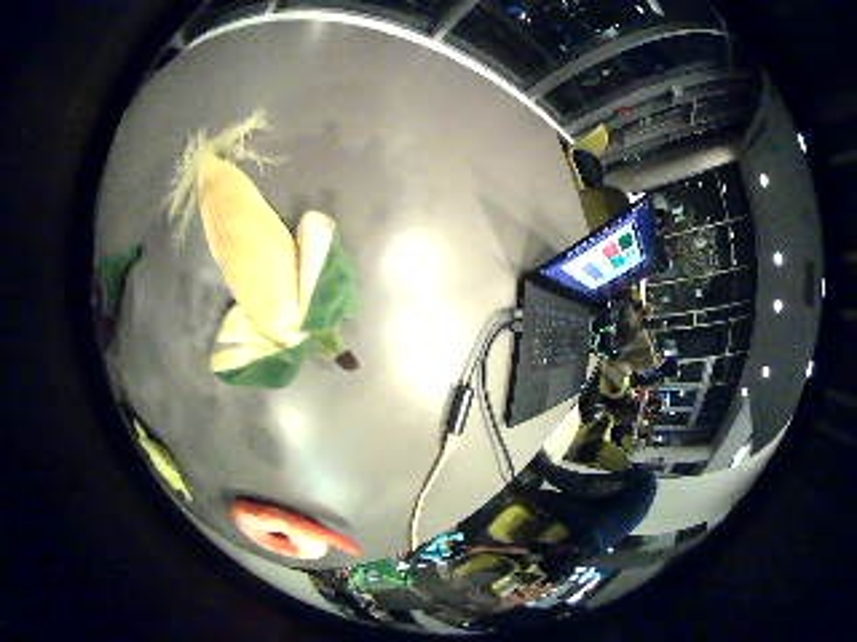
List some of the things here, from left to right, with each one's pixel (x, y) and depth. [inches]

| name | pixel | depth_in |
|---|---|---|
| black laptop | [561, 300] | 15.5 |
| yellow chair | [601, 204] | 33.3 |

